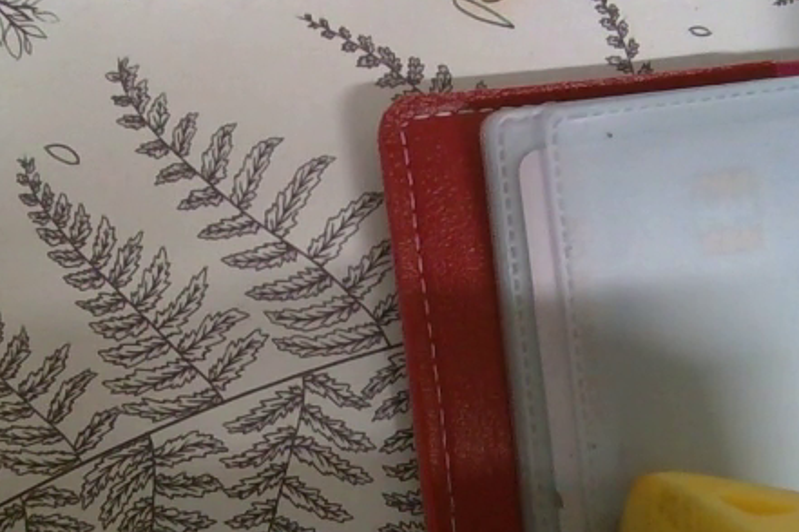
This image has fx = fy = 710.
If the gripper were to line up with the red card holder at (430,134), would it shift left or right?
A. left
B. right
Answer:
B
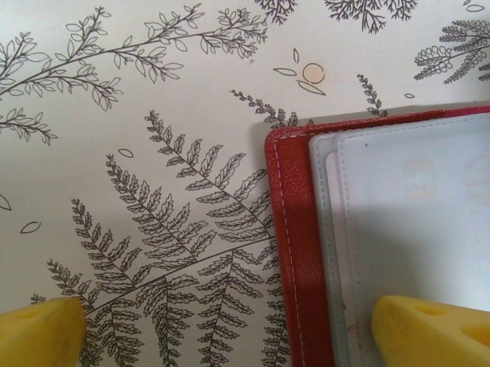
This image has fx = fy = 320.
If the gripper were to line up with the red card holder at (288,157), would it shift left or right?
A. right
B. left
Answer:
A
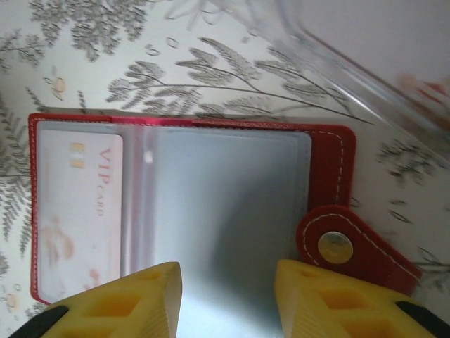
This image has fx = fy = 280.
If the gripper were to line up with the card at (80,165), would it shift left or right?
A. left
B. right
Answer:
A
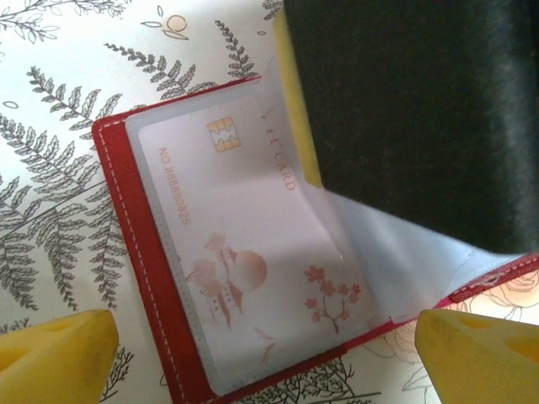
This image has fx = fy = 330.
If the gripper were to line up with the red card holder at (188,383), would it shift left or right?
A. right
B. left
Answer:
B
